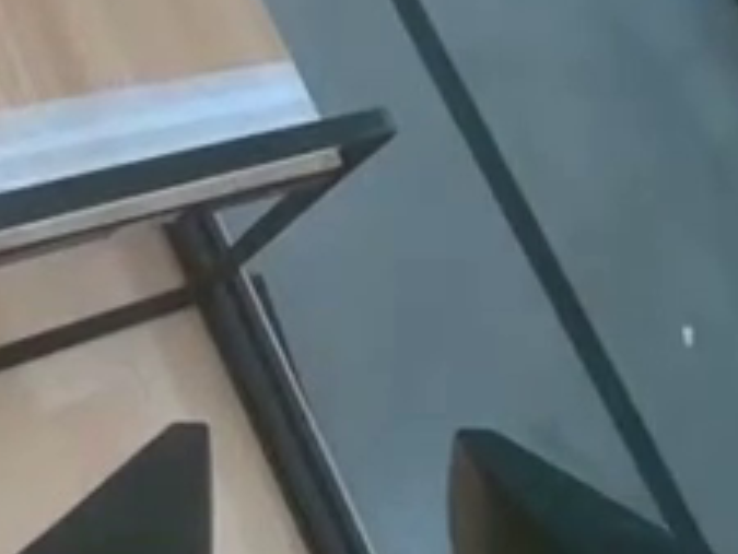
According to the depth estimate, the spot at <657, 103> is 8 ft from the camera.
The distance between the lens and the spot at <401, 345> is 6 ft.
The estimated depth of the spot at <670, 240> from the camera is 7 ft.
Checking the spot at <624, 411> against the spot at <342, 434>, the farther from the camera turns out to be the spot at <624, 411>.
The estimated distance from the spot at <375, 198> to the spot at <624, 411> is 2 ft.
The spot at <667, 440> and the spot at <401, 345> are 2 ft apart.
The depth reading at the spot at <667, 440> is 6 ft.
